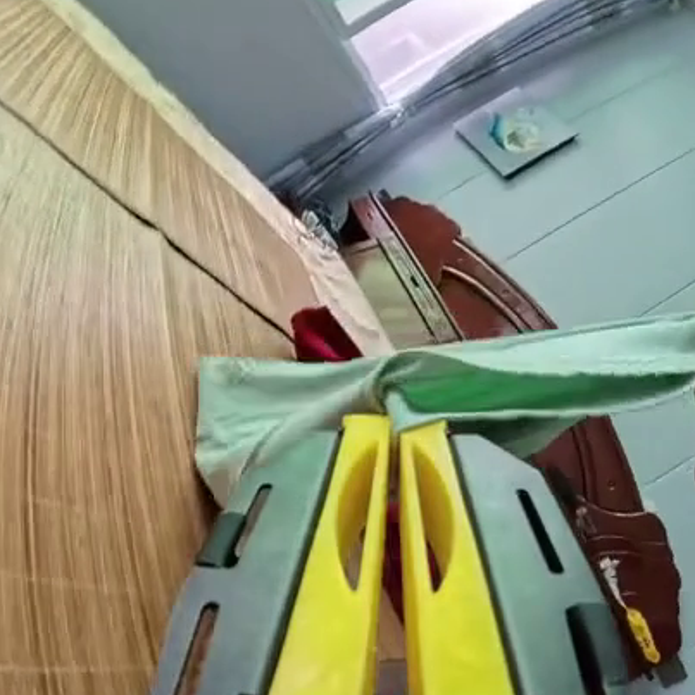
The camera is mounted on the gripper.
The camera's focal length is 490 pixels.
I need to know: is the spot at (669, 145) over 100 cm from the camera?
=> yes
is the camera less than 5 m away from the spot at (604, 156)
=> yes
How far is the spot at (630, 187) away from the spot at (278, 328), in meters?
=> 2.036 m
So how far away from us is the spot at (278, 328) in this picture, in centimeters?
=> 118.8 cm
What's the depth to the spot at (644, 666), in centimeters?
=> 114.5 cm
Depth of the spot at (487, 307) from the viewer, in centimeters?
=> 216.8 cm
